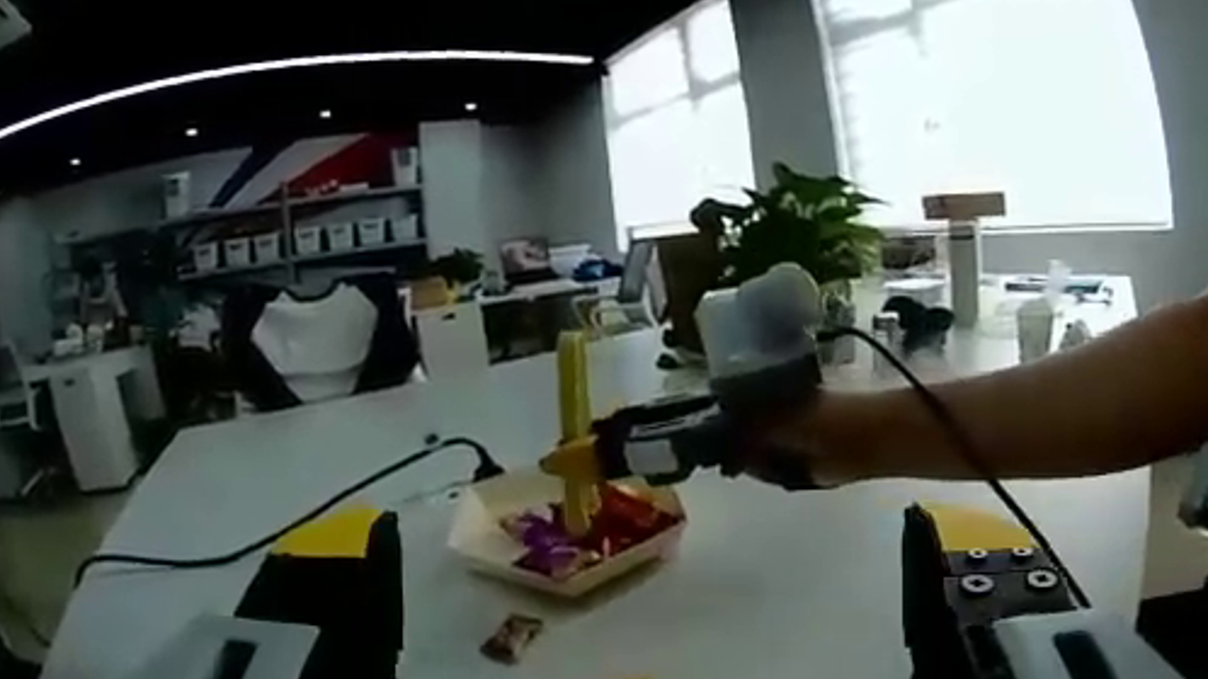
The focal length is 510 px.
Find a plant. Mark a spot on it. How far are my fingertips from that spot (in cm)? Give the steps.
Where the fingertips would meet: at (644, 487), depth ~ 12.4 cm
Plant: at (804, 224), depth ~ 87.3 cm
Ahead = object depth - fingertip depth = 87.3 - 12.4 = 74.9 cm
Right of the fingertips ~ 26.9 cm
Down from the fingertips ~ -16.9 cm
Distance = sqrt(ahead**2 + right**2 + down**2) = sqrt(74.9**2 + 26.9**2 + (-16.9)**2) = 81.4 cm
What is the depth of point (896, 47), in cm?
213.5
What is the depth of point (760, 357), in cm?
27.5
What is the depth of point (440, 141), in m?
4.77
